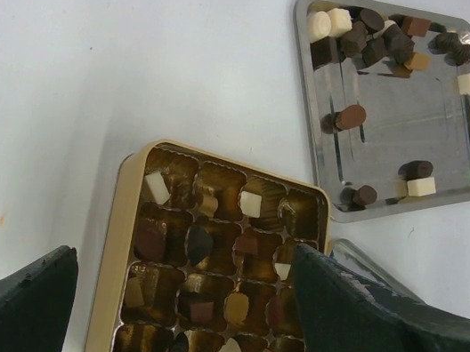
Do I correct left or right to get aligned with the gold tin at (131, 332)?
Left.
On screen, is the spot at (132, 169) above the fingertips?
Yes.
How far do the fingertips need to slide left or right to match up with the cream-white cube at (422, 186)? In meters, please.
Right 0.292 m.
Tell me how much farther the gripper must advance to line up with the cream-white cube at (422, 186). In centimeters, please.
23.5 cm.
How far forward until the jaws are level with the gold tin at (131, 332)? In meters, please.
0.027 m.
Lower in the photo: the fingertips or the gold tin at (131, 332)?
The gold tin at (131, 332).
